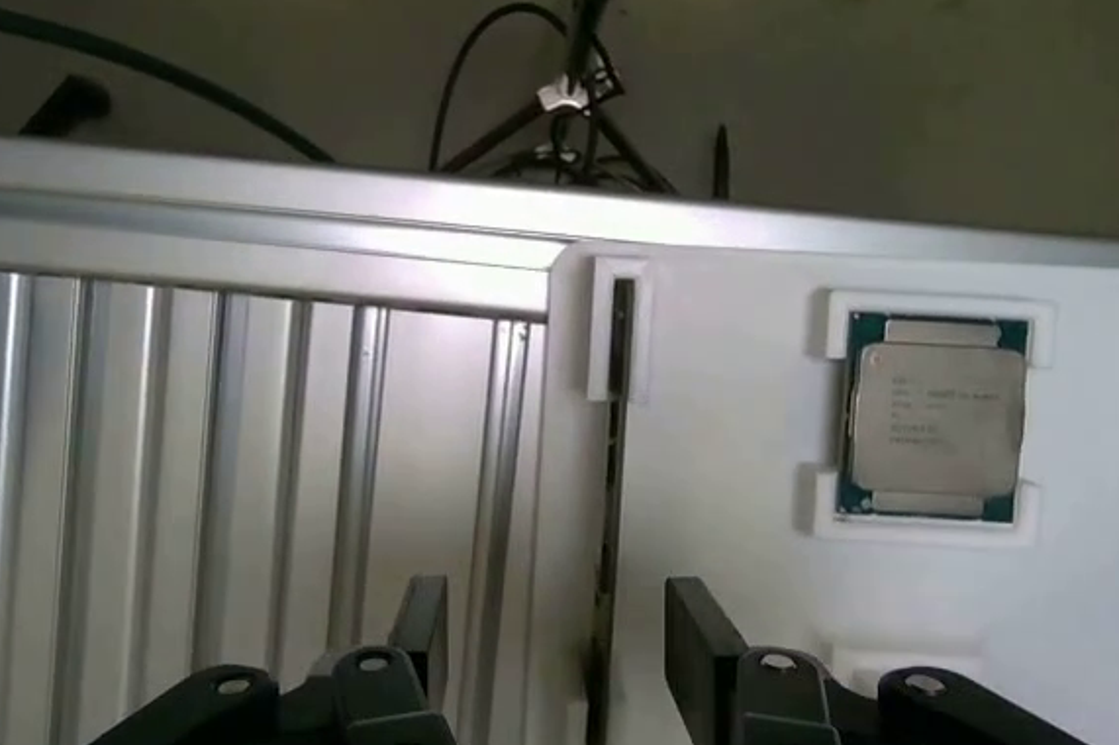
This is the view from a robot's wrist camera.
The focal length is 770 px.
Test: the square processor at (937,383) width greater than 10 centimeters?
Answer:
no
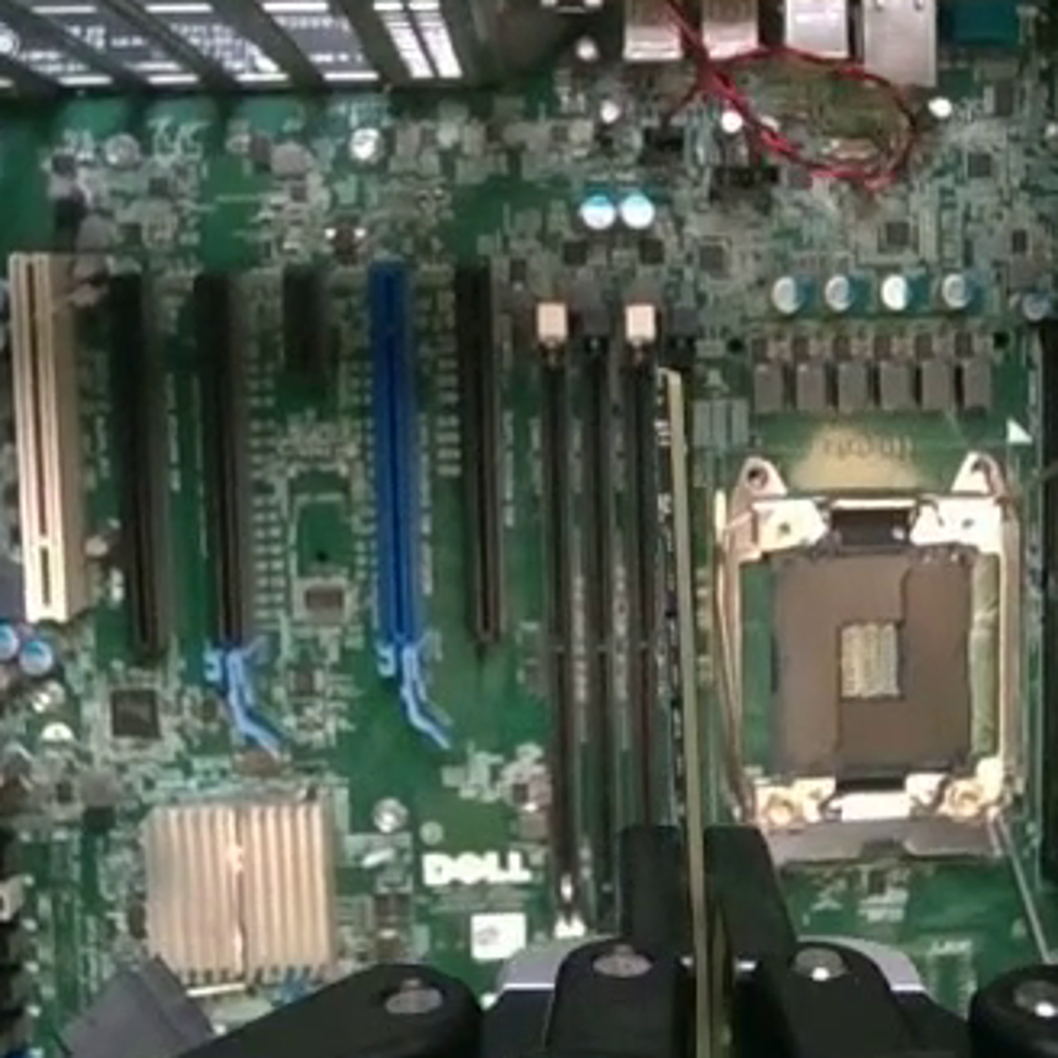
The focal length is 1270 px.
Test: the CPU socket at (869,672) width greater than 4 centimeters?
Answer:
yes
